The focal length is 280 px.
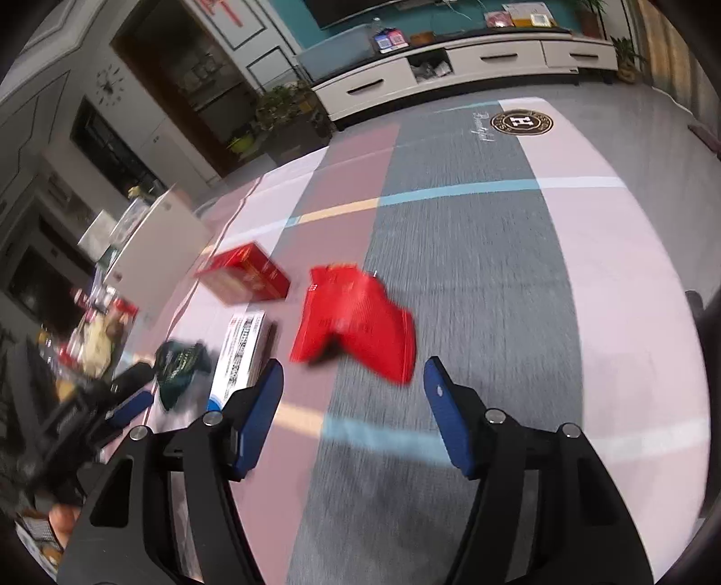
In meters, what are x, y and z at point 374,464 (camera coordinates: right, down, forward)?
(0.010, 0.097, 0.135)

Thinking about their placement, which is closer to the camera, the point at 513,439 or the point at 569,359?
the point at 513,439

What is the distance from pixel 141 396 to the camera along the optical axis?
20.2 centimetres

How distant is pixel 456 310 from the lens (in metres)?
0.166

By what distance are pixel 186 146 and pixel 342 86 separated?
1.787 metres

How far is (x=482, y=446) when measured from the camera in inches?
2.54

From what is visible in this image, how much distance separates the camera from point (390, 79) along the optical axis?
1.246 metres

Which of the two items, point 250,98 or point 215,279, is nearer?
point 215,279

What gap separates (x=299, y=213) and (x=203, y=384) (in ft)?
0.725

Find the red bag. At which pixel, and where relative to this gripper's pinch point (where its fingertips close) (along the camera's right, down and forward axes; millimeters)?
[355, 322], offset (-2, -20, 23)

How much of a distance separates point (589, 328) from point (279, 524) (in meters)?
0.228

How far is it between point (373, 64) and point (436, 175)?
1.494 meters

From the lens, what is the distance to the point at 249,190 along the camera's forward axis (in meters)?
0.463

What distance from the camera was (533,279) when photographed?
15.1 cm

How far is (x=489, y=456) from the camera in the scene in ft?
0.198

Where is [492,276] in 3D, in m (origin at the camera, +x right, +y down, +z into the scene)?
(0.089, -0.010, 0.166)

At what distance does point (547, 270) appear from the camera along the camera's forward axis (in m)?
0.149

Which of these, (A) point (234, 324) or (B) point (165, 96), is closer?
(A) point (234, 324)
